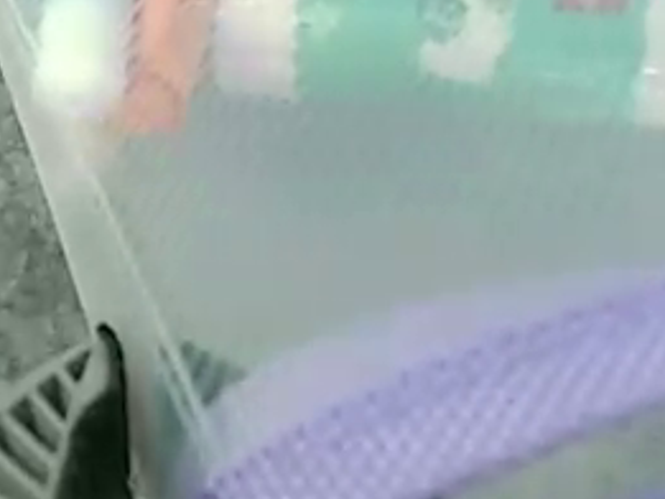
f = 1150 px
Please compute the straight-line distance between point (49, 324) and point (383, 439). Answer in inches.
Somewhere around 6.7 inches.

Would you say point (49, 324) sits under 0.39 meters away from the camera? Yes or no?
yes

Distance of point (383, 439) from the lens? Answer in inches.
Somewhere near 3.9 inches.

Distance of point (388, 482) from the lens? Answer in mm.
98 millimeters.

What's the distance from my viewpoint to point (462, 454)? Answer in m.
It's 0.098 meters away.

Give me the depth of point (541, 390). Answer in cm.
10.0 centimeters.

